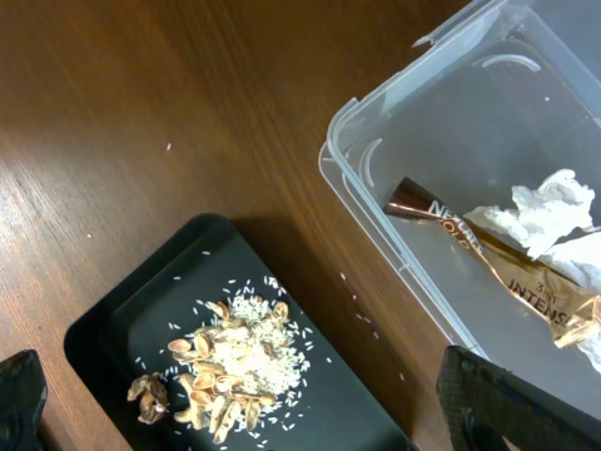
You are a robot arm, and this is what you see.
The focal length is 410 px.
> Tell me how far the end effector's fingertips are from the gold-brown wrapper.
0.29 m.
